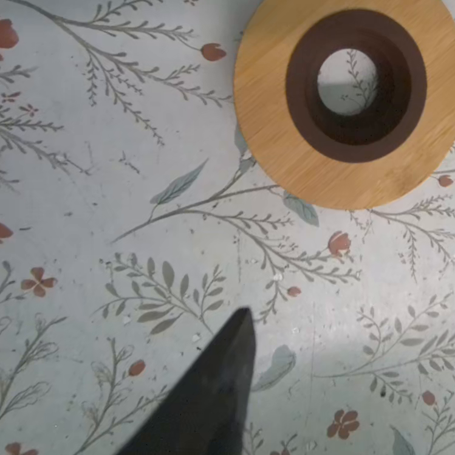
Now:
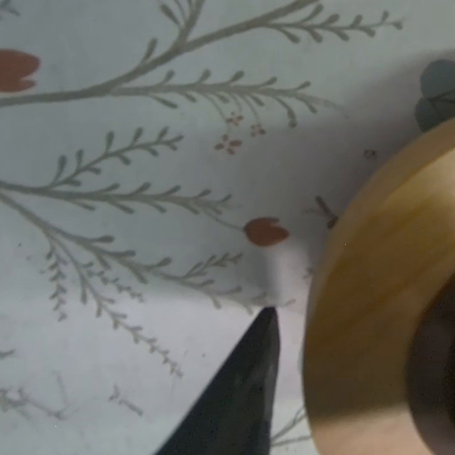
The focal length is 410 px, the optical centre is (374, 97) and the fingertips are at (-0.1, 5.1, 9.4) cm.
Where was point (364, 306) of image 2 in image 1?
[259, 52]
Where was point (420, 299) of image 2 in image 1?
[288, 48]
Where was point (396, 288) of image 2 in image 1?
[275, 43]
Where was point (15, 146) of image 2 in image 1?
out of view
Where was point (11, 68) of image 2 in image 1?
out of view
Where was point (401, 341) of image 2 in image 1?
[281, 70]
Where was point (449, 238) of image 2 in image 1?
[298, 16]
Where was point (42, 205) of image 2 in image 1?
[86, 33]
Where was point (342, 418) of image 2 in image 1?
[252, 112]
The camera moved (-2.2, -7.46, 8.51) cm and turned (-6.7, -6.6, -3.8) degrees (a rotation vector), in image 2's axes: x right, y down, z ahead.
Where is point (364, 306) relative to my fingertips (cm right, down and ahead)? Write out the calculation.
Same point in image 1: (259, 52)
Lens distortion: small
Without the rotation = (259, 52) rotated by (6.7, 6.6, 3.8) degrees = (312, -2)
Parallax in y = -2 - 306 = -308 px
Pixels from centre = -2 - 97 = -99 px
Depth = (focal length * move down - pixels from centre * move ahead) / parallax = (410 * (-7.46) - (-99) * 8.51) / (-308) = (-3058.6 - (-842.49)) / (-308) = -2216.11 / (-308) = 7.2 cm
Right of the camera ≈ -0.2 cm
Down from the camera ≈ 3.4 cm
Offset = (right, down, depth) - fingertips = (-0.2, 3.4, 7.2) - (-0.1, 5.1, 9.4) = (-0.1, -1.7, -2.2) cm
If I closed now, would that point be between the fingertips? no
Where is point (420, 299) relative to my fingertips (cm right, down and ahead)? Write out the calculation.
Same point in image 1: (288, 48)
Lens distortion: small
Without the rotation = (288, 48) rotated by (6.7, 6.6, 3.8) degrees = (340, -4)
Parallax in y = -4 - 299 = -303 px
Pixels from centre = -4 - 97 = -101 px
Depth = (focal length * move down - pixels from centre * move ahead) / parallax = (410 * (-7.46) - (-101) * 8.51) / (-303) = (-3058.6 - (-859.51)) / (-303) = -2199.09 / (-303) = 7.3 cm
Right of the camera ≈ 0.8 cm
Down from the camera ≈ 3.3 cm
Offset = (right, down, depth) - fingertips = (0.8, 3.3, 7.3) - (-0.1, 5.1, 9.4) = (0.9, -1.8, -2.1) cm
If I closed now, would that point be between the fingertips? no
